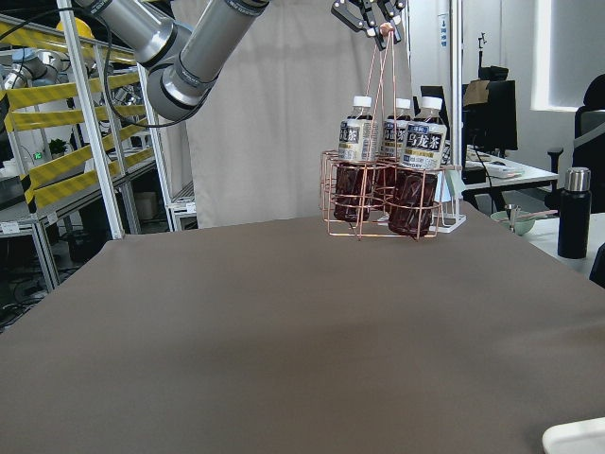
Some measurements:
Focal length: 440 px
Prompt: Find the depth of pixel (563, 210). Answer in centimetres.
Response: ~119.4 cm.

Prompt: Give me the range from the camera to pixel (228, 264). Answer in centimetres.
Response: ~115.3 cm.

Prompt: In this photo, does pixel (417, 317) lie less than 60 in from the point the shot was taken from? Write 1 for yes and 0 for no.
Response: 1

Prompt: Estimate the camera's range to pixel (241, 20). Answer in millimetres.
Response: ~677 mm.

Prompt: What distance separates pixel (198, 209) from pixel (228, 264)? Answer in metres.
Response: ~1.011 m.

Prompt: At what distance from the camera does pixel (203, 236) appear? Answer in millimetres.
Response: ~1411 mm.

